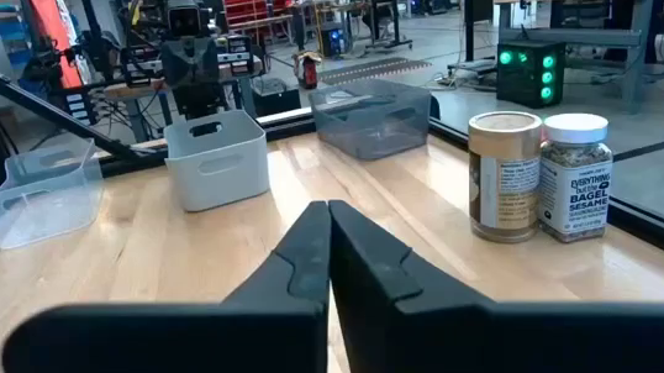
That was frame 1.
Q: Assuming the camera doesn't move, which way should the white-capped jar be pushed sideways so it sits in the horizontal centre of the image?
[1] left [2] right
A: [1]
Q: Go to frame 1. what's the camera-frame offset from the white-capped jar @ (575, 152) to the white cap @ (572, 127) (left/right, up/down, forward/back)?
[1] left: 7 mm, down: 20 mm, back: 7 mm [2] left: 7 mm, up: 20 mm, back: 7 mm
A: [2]
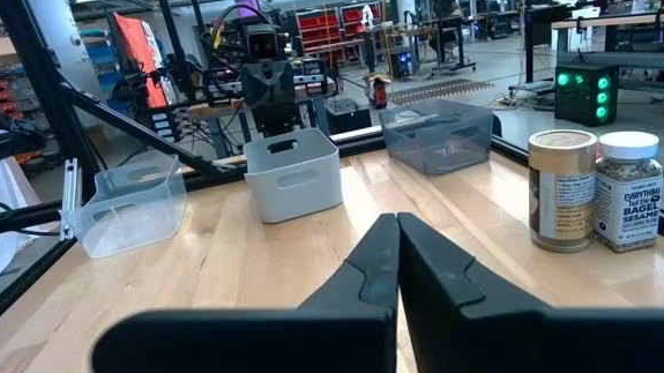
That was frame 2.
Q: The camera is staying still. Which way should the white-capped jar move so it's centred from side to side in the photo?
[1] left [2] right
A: [1]
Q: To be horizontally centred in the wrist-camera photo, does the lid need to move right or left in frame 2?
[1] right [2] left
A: [2]
